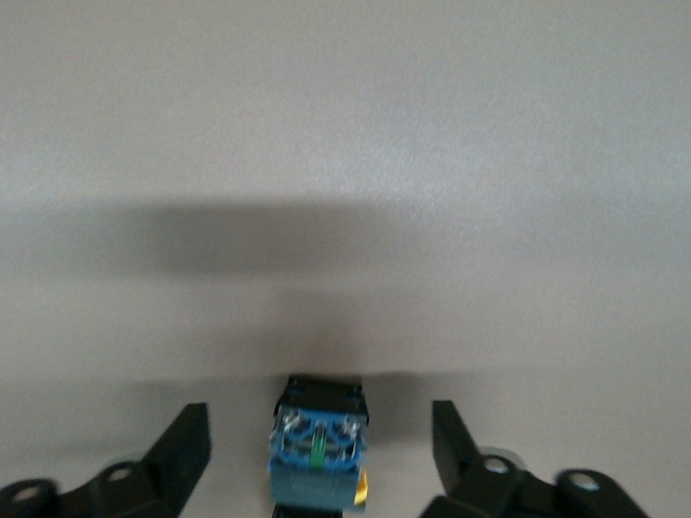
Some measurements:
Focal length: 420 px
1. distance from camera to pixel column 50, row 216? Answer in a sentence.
The z-distance from the camera to pixel column 50, row 216 is 0.162 m.
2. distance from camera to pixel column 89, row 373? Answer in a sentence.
The z-distance from the camera to pixel column 89, row 373 is 0.171 m.
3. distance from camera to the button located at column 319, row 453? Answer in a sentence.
The z-distance from the camera to the button located at column 319, row 453 is 0.145 m.
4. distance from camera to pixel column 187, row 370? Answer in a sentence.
The z-distance from the camera to pixel column 187, row 370 is 0.172 m.
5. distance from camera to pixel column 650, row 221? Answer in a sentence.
The z-distance from the camera to pixel column 650, row 221 is 0.171 m.
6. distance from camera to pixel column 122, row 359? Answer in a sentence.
The z-distance from the camera to pixel column 122, row 359 is 0.171 m.
